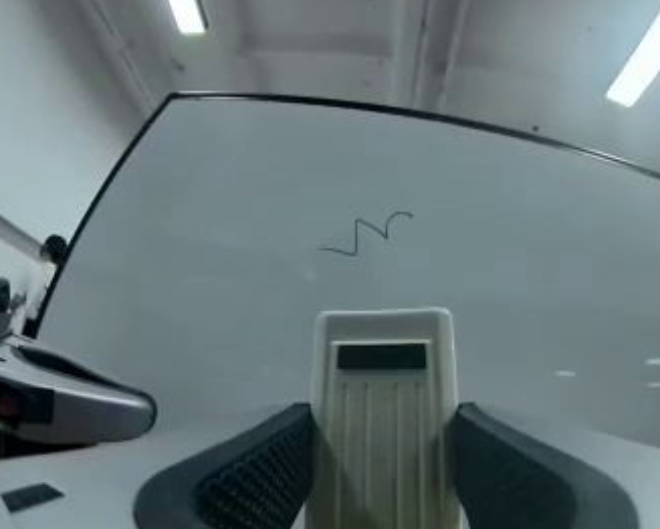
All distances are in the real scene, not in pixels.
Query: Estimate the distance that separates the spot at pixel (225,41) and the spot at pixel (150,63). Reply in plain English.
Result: Straight-line distance, the spot at pixel (225,41) to the spot at pixel (150,63): 0.78m.
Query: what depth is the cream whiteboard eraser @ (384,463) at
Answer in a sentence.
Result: From the lens, the cream whiteboard eraser @ (384,463) is about 0.09m away.
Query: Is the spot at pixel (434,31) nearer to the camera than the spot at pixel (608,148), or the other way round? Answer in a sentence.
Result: Between the spot at pixel (608,148) and the spot at pixel (434,31), the lens is nearest to the spot at pixel (434,31).
